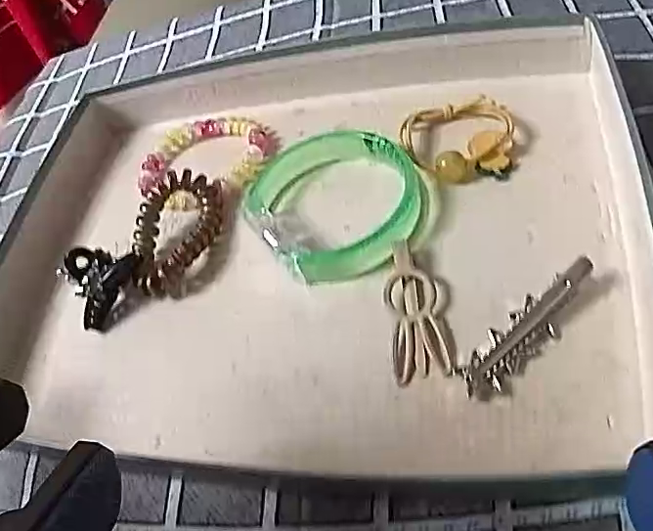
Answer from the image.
### Work out how far the beige clip near column 417, row 319 is from the camera's viewpoint. In centimetres, please.
21.2 cm

### I'd like the distance from the camera to the silver clip near column 530, row 333. In centimetres, please.
19.4 cm

### Depth to the spot at pixel column 138, row 24, please. In centimetres, please.
58.2 cm

